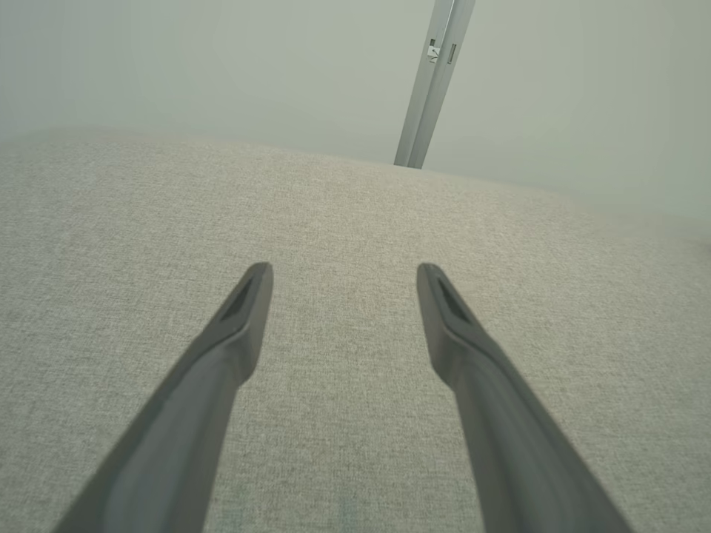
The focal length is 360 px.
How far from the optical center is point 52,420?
0.158 meters

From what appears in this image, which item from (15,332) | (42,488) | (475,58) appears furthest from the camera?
(475,58)

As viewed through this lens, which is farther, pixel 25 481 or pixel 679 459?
pixel 679 459

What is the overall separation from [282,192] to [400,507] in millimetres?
271

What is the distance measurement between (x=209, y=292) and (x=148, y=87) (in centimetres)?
66.8

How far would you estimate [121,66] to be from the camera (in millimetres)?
651

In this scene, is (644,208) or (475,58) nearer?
(475,58)

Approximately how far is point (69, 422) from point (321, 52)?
27.55 inches

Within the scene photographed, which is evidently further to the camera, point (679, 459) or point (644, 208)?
point (644, 208)

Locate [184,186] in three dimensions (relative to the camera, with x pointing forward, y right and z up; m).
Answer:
(0.323, -0.158, 0.076)

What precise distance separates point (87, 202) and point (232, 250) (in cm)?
13.9

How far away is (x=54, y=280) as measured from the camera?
214 mm

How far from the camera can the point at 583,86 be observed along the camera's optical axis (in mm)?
725

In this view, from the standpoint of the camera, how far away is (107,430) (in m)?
0.161

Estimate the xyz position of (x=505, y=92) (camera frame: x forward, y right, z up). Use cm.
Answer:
(73.0, 30.8, 35.9)

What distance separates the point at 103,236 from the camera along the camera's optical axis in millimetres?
252

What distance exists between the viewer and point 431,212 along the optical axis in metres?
0.366

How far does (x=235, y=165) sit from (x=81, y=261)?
0.641 ft

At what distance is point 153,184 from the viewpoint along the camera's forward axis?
1.040ft

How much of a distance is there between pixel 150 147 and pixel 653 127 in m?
0.977

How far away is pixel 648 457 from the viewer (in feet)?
0.682

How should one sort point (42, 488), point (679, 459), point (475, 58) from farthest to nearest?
point (475, 58)
point (679, 459)
point (42, 488)

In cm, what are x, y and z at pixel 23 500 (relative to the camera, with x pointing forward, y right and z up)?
(13.6, -13.7, -9.8)
